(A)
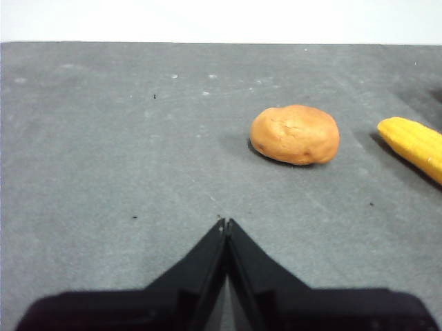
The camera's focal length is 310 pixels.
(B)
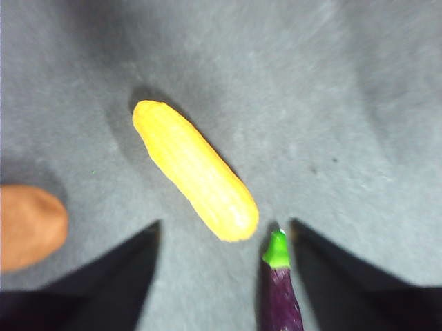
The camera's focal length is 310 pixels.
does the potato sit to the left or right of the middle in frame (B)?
left
